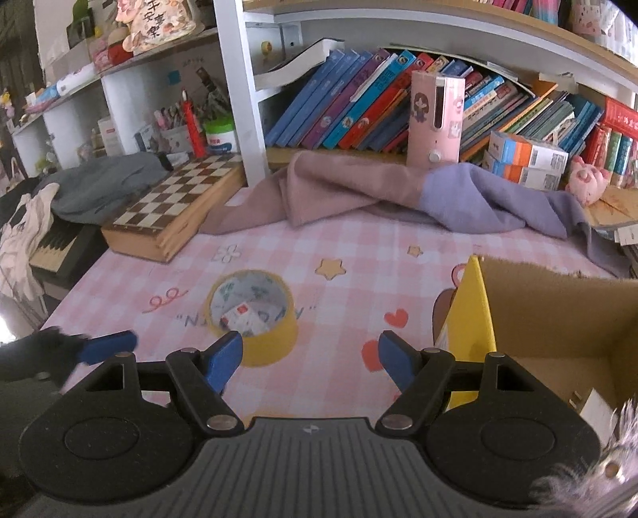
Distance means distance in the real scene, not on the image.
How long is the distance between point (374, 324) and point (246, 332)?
4.95 inches

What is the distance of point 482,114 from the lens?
0.399 meters

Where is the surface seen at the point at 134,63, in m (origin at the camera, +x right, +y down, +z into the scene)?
(-0.427, -0.495, 0.508)

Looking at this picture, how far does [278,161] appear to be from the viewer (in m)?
0.515

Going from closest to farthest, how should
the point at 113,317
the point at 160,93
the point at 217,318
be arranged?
1. the point at 217,318
2. the point at 113,317
3. the point at 160,93

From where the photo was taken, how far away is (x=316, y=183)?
0.427m

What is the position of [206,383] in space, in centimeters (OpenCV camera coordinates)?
(-2.7, 3.1, 7.1)

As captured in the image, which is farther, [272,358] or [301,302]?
[301,302]

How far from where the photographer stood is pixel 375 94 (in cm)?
44.1

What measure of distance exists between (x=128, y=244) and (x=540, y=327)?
1.726 feet

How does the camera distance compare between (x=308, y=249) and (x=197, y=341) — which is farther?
(x=308, y=249)

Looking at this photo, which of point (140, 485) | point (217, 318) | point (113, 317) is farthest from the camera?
point (113, 317)

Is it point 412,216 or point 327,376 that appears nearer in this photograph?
point 327,376

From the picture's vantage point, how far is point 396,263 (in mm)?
352

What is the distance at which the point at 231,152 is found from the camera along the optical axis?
1.885 ft

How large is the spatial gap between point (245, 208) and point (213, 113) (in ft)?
1.256

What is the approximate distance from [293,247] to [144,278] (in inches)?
8.46

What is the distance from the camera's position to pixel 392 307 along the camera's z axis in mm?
304

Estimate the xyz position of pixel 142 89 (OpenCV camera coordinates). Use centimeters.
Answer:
(-46.6, -49.3, 62.7)

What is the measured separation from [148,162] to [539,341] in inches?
27.20

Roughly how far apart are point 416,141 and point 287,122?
9.91 inches

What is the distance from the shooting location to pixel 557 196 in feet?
1.193

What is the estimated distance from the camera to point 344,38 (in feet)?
1.740
